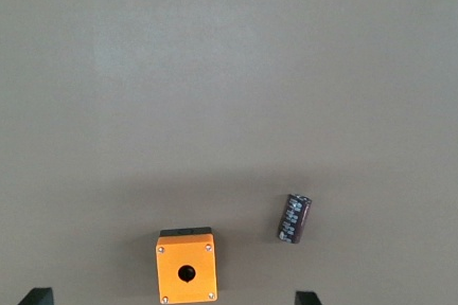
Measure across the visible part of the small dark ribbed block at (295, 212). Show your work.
Real span ≈ 6.5 cm
Endpoints: (286, 241), (301, 195)
Span in the image = √((301 − 286)² + (241 − 195)²) = 48 px
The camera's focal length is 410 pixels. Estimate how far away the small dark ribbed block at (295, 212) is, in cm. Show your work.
Depth = focal length × real span / span in the image = 410 × 6.5 / 48 = 55.5 cm
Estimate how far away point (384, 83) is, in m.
0.55
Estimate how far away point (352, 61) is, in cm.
54.0
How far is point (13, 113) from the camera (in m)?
0.54
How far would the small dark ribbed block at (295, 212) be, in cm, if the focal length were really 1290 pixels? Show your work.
Depth = focal length × real span / span in the image = 1290 × 6.5 / 48 = 174.7 cm
